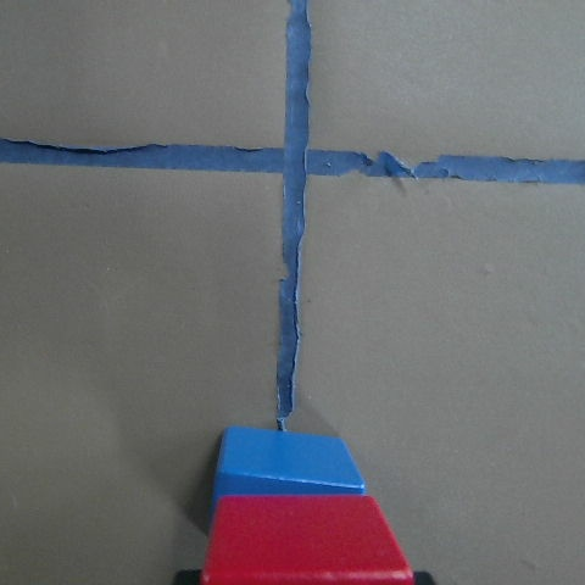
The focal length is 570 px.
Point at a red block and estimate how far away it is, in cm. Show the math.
Location: (269, 539)
Edges: (210, 539), (395, 539)
Span in pixels = 395 - 210 = 185 px
Actual span ≈ 4.9 cm
Depth = focal length · actual span / span in pixels = 570 · 4.9 / 185 = 15.1 cm
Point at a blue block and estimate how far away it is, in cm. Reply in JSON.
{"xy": [261, 462], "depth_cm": 19.8}
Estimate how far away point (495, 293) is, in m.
0.237
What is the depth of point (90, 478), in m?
0.236
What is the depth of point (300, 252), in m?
0.233
